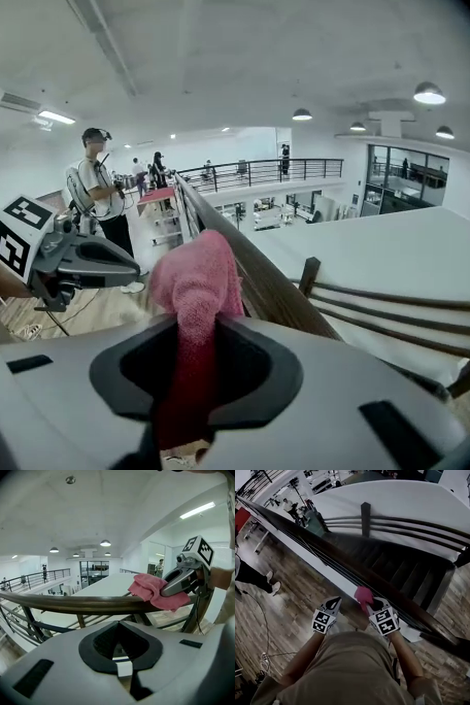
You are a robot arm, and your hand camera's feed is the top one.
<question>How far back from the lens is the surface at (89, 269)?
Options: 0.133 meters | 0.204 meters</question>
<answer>0.133 meters</answer>
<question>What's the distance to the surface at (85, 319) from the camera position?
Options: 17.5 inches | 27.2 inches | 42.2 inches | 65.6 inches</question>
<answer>42.2 inches</answer>
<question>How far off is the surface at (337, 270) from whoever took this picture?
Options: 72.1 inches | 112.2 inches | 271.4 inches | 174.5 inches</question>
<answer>72.1 inches</answer>
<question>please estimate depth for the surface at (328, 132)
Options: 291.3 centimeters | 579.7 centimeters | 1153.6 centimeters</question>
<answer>579.7 centimeters</answer>
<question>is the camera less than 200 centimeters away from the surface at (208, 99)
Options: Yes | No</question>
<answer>No</answer>
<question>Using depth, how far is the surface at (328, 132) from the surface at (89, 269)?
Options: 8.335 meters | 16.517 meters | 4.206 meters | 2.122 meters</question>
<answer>8.335 meters</answer>
